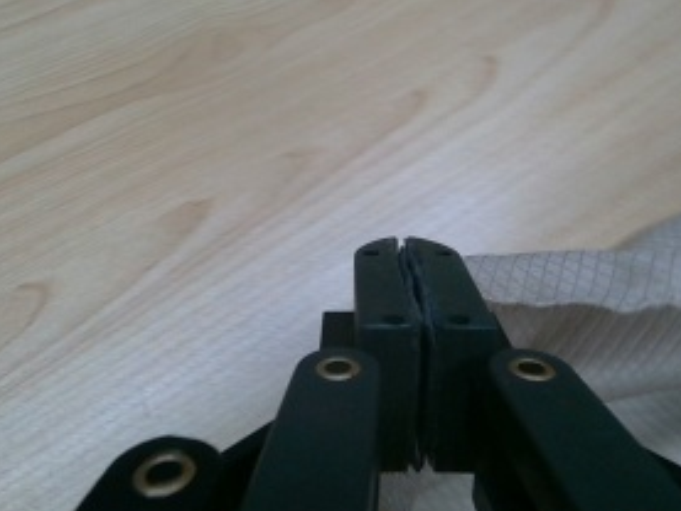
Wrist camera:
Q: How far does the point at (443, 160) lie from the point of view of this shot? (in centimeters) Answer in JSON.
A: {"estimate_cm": 17}
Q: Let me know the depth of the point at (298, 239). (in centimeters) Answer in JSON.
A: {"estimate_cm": 16}
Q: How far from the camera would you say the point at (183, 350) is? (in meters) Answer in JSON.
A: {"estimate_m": 0.14}
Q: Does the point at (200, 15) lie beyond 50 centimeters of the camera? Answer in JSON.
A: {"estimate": false}
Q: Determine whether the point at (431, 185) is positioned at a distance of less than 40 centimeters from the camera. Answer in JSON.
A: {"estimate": true}
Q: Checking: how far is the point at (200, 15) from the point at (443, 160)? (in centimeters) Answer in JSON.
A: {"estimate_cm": 11}
